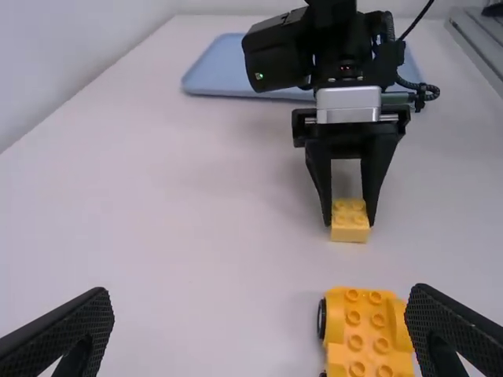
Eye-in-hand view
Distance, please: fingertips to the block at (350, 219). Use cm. 19.6
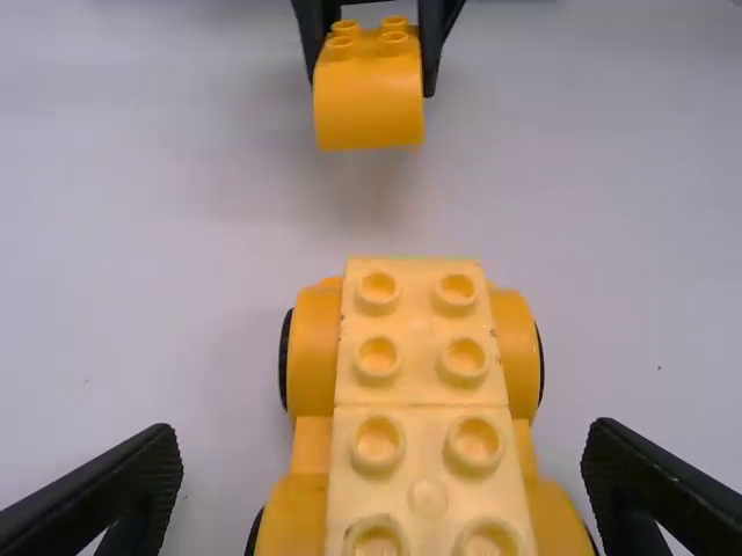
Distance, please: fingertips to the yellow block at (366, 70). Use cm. 10.4
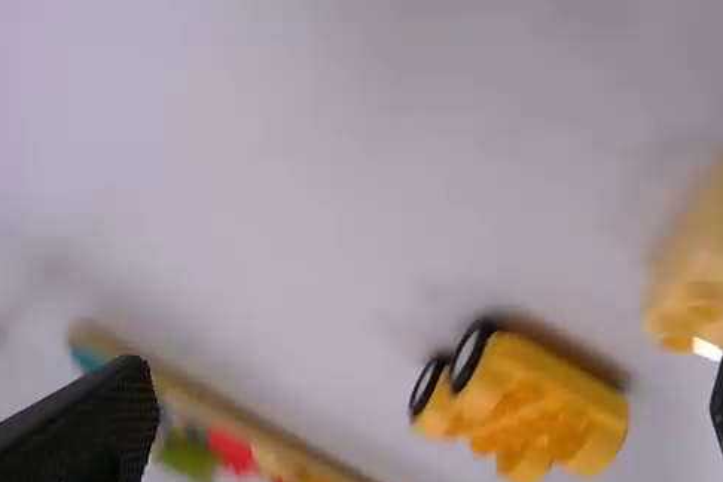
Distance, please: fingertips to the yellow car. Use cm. 11.6
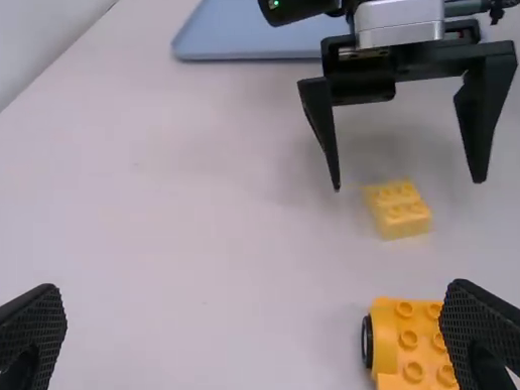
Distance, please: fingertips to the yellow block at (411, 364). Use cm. 14.5
